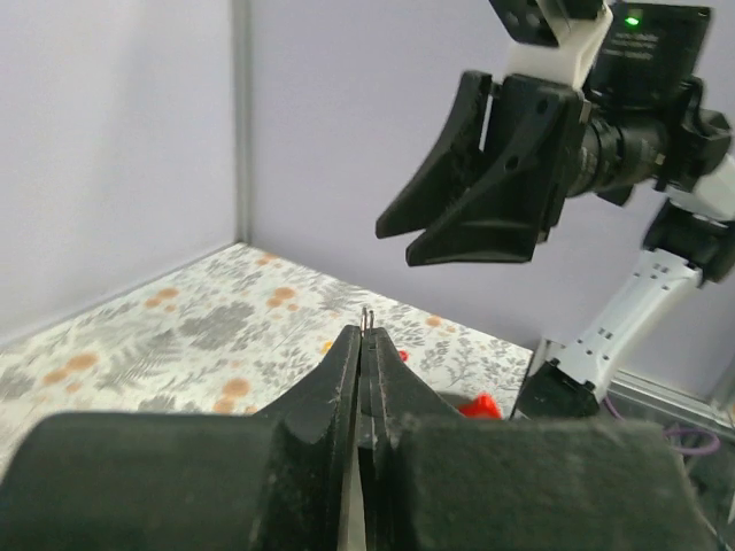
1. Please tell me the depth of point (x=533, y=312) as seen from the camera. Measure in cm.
approx. 85.6 centimetres
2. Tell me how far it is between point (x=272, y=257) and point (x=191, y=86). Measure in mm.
approx. 386 millimetres
